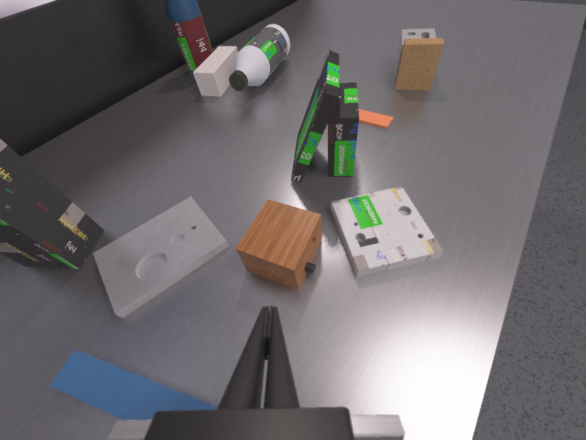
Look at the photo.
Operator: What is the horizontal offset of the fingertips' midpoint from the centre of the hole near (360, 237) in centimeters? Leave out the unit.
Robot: 12.8
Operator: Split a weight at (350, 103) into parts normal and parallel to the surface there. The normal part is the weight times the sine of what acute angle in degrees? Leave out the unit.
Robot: 90
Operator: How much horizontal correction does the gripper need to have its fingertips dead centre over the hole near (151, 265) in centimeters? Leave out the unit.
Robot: 17.0
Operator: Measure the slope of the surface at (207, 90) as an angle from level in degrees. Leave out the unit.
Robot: 90
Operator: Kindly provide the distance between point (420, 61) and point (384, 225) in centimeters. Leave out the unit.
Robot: 30.0
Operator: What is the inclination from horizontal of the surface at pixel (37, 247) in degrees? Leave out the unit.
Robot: 90
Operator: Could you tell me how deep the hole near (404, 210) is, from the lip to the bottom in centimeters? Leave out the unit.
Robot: 0.8
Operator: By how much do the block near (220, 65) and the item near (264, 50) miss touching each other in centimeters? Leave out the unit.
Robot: 1.9
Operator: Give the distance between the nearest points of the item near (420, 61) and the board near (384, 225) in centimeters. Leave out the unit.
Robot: 23.7
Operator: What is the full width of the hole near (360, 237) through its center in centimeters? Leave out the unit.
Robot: 1.0
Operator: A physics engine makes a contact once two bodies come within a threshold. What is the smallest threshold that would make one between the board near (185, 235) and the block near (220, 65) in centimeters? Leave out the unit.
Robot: 25.9
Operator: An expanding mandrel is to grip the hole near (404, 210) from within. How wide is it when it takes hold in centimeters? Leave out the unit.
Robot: 1.3
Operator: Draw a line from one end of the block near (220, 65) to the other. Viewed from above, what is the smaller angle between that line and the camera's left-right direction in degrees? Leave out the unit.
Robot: 75
